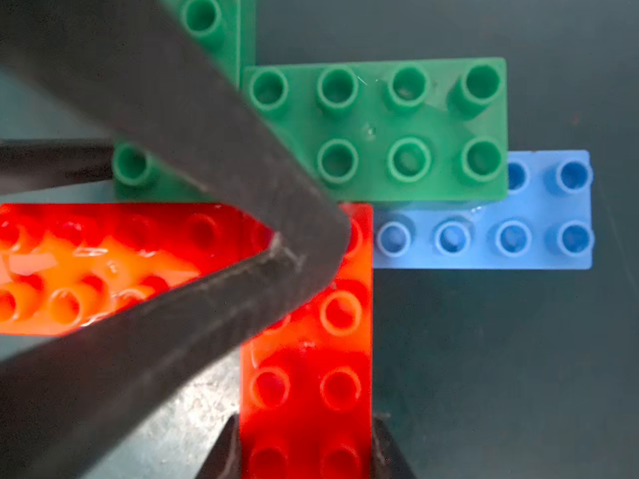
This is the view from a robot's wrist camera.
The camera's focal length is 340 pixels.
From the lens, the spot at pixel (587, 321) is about 121 millimeters away.
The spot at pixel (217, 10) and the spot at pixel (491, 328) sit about 123 millimeters from each other.
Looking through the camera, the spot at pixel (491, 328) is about 121 millimeters away.
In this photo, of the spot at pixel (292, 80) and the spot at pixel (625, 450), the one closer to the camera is the spot at pixel (292, 80).
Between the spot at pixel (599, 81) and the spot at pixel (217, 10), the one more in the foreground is the spot at pixel (217, 10).
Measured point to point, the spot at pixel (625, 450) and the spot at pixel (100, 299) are 172 millimeters apart.
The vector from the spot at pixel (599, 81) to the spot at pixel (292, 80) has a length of 112 millimeters.
